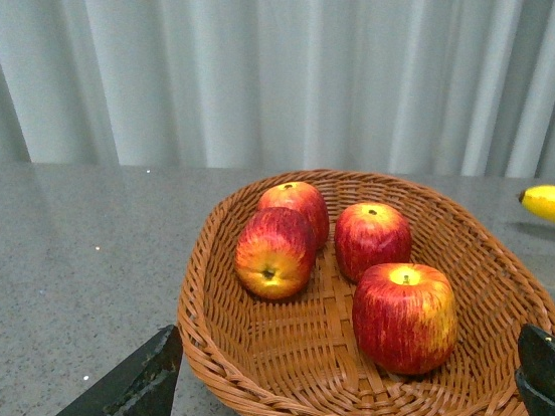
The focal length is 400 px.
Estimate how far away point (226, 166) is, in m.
0.684
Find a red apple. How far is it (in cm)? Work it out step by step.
Location: (404, 319)
Edges: (404, 263), (404, 374)
Span in the image = 374 − 263 = 111 px
Actual span ≈ 7.1 cm
Depth = focal length × actual span / span in the image = 400 × 7.1 / 111 = 25.6 cm
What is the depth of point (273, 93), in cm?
64.6
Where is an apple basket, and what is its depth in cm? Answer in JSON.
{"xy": [284, 362], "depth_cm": 27.7}
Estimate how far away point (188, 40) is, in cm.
59.5
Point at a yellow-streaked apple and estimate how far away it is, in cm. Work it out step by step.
Location: (274, 256)
Edges: (270, 299), (280, 207)
Span in the image = √((280 − 270)² + (299 − 207)²) = 93 px
Actual span ≈ 7.6 cm
Depth = focal length × actual span / span in the image = 400 × 7.6 / 93 = 32.7 cm
